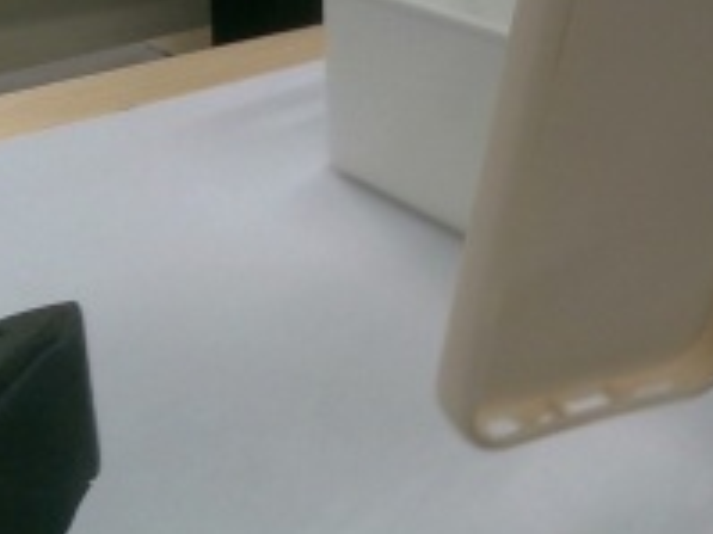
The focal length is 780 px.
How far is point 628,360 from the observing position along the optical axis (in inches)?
7.17

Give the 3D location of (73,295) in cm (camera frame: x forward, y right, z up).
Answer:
(28.8, -10.4, -1.1)

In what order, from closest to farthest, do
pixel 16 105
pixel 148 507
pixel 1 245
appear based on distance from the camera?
pixel 148 507 → pixel 1 245 → pixel 16 105

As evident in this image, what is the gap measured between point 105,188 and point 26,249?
55mm

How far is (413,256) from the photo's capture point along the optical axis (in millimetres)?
326

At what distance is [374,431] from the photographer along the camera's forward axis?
0.243m

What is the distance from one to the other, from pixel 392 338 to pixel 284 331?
0.039 m

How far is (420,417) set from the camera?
251mm

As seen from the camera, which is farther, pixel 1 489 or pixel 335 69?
pixel 335 69

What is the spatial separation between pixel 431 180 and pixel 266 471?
0.501 ft

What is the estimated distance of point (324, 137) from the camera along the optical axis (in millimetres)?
408

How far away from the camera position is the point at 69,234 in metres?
0.321

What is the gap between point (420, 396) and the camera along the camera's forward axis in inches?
10.19

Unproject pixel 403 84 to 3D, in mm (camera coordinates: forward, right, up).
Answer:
(320, 19, 75)

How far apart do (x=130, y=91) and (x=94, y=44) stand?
4.194 feet

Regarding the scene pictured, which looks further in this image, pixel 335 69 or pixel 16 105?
pixel 16 105

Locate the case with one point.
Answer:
(650, 137)

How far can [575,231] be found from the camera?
15.4cm
